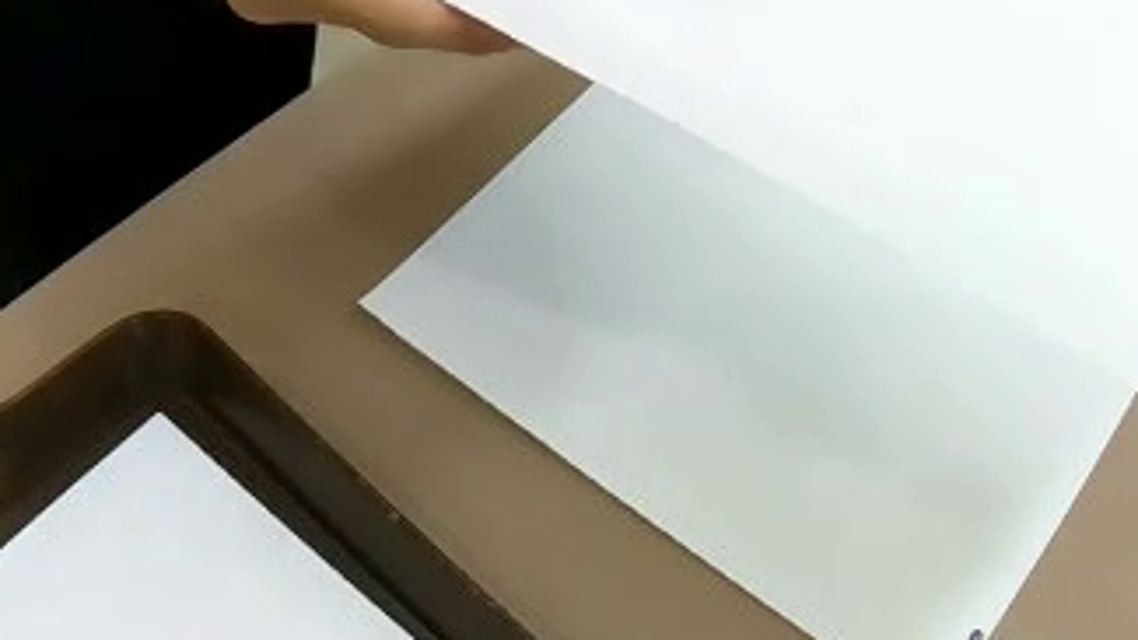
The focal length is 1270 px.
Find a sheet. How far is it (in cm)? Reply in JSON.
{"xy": [866, 445], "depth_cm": 54.3}
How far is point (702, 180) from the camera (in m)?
0.611
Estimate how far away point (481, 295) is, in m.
0.556
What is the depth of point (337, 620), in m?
0.462
